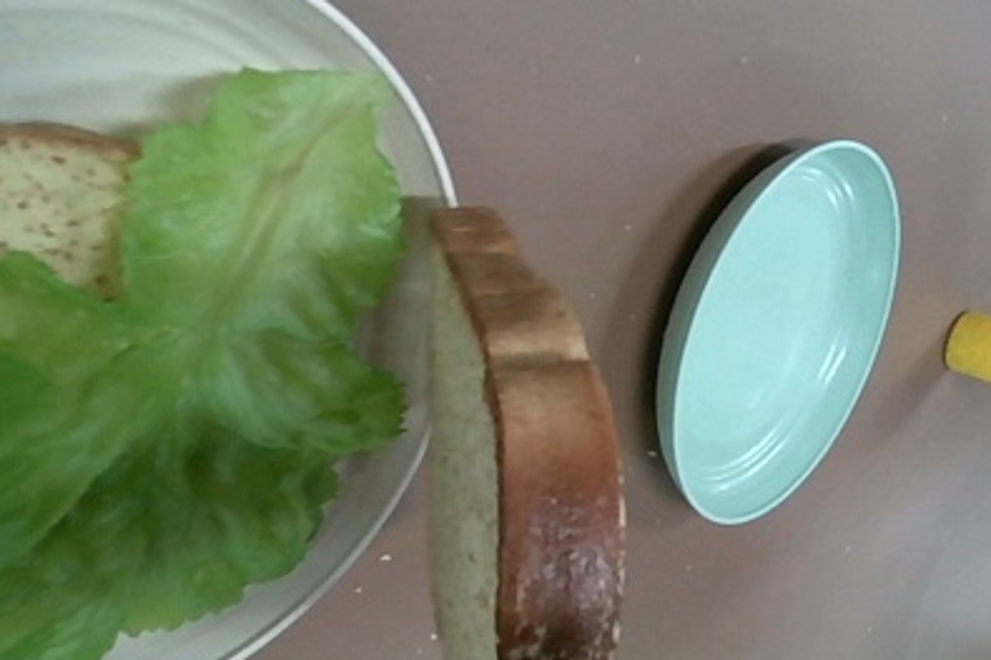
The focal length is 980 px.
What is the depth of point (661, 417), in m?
0.45
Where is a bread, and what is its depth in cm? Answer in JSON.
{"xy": [525, 457], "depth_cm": 13.9}
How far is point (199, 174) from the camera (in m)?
0.23
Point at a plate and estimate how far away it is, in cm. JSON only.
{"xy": [781, 309], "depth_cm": 52.0}
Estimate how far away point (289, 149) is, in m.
0.24
